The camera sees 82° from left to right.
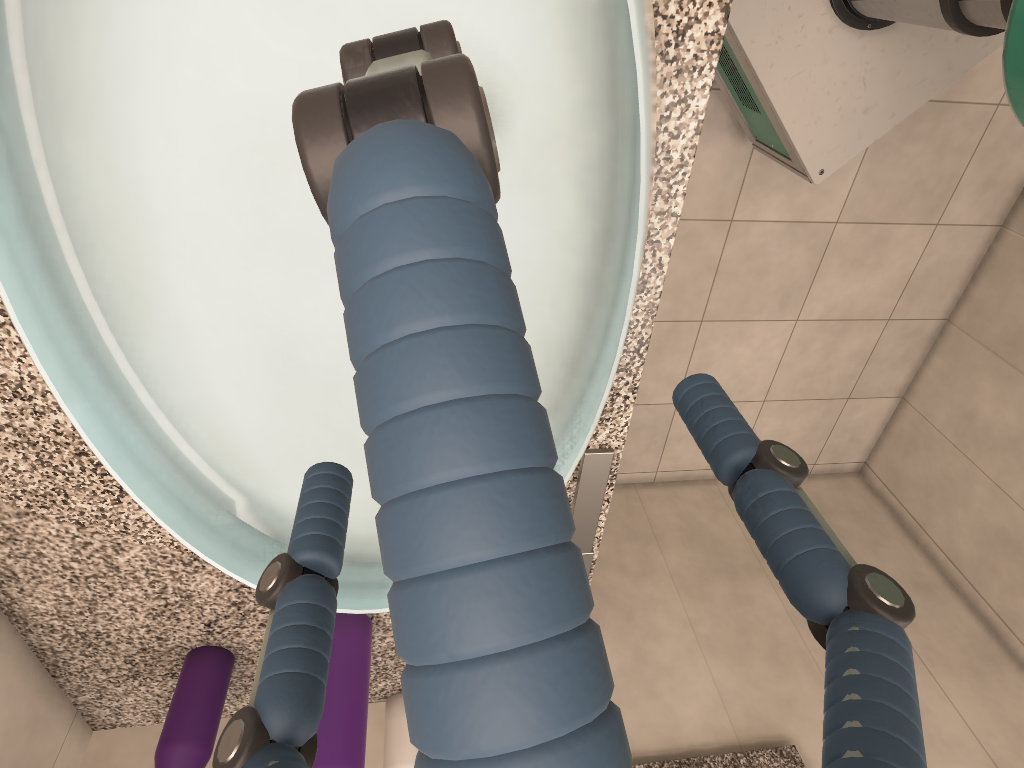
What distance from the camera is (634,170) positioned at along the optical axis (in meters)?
0.513

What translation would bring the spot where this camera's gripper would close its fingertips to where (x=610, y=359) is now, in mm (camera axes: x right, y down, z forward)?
(106, -13, 418)

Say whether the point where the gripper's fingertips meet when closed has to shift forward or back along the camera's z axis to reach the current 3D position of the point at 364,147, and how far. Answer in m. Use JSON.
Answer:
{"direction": "back", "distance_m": 0.124}

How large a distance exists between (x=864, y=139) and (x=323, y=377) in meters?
1.082

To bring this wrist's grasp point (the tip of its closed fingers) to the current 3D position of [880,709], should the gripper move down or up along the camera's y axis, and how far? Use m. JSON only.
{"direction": "down", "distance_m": 0.069}

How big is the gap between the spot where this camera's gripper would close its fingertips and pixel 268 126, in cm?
40.0

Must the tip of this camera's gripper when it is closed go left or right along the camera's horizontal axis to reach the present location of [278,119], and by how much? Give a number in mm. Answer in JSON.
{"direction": "left", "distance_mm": 178}

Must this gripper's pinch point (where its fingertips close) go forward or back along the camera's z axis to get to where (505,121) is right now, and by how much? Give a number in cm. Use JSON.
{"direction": "forward", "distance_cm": 31.7}

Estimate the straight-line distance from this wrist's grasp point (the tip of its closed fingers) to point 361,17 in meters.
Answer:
0.382

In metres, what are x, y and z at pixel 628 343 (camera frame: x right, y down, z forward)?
(0.129, -0.045, 0.656)

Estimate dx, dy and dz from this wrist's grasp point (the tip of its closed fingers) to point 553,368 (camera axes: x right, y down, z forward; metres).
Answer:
(0.053, -0.006, 0.476)

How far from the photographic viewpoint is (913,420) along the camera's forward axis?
1.947 m

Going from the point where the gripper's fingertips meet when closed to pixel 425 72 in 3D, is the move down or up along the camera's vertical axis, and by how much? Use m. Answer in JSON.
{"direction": "up", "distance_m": 0.018}

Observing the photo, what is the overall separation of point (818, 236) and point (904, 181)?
235mm

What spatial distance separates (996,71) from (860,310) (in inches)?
25.12

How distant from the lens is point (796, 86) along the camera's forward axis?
1032mm

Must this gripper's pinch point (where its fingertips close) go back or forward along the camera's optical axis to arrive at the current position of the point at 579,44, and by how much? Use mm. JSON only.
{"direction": "forward", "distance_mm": 291}

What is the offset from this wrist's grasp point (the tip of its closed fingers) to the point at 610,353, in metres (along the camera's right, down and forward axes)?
(0.106, -0.019, 0.419)

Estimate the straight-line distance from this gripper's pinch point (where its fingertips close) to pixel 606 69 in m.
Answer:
0.398

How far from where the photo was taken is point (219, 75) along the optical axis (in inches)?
17.58
